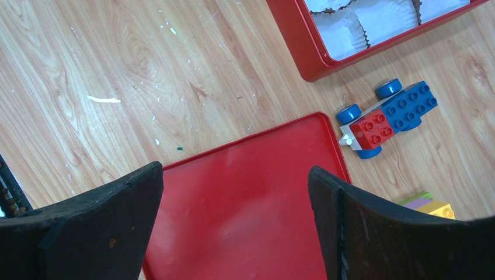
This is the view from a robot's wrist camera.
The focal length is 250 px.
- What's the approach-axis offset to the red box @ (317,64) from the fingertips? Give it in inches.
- 5.7 inches
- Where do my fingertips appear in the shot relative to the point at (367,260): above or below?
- above
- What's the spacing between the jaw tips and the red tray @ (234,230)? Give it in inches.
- 6.1 inches
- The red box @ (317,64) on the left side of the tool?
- no
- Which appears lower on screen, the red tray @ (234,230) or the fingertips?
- the red tray @ (234,230)
